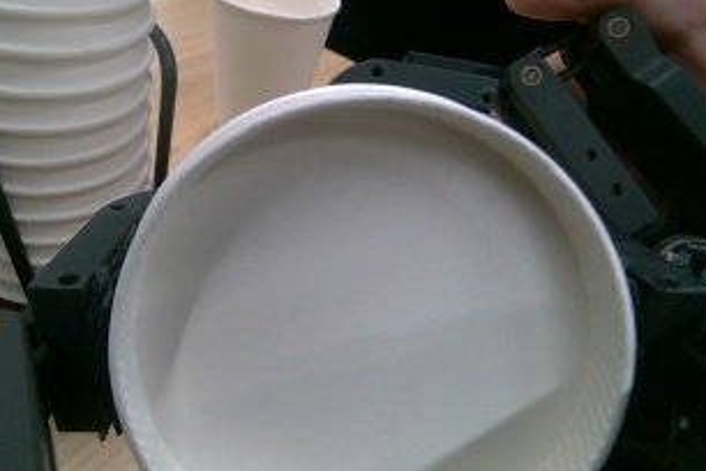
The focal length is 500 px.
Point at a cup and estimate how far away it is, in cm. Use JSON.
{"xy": [278, 61], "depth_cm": 32.5}
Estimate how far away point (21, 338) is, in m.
0.067
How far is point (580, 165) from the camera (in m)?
0.115
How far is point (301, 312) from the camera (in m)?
0.075
